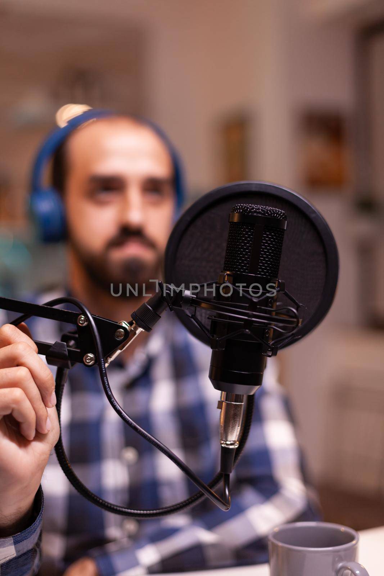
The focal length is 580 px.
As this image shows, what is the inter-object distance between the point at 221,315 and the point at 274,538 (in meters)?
0.21

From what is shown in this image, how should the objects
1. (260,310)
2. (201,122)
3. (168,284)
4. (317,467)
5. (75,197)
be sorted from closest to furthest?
(260,310) < (168,284) < (75,197) < (317,467) < (201,122)

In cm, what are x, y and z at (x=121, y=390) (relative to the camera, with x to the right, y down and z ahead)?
(-12, 18, 101)

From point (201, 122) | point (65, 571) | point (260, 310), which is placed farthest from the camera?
point (201, 122)

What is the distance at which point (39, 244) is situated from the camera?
2291 millimetres

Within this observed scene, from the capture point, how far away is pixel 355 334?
8.14ft

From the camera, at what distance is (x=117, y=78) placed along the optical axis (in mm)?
3000

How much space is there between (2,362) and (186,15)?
9.11 ft

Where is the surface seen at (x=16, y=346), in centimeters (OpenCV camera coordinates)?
(-13, 4, 44)

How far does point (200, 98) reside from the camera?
290 cm

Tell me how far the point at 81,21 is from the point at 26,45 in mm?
379

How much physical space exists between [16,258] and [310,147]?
1.33m

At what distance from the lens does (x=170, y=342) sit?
3.59ft

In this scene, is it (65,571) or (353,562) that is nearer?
(353,562)

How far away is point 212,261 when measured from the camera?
490 mm

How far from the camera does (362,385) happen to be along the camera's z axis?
2.27m

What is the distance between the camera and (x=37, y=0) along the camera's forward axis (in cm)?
250

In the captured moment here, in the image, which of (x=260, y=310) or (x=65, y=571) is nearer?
(x=260, y=310)

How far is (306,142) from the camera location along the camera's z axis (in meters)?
2.54

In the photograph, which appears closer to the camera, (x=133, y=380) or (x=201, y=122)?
(x=133, y=380)

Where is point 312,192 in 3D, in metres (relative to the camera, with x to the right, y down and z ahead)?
(0.52, -0.41, 2.53)

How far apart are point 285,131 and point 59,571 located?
2.08m

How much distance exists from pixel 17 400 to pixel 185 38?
2779 millimetres
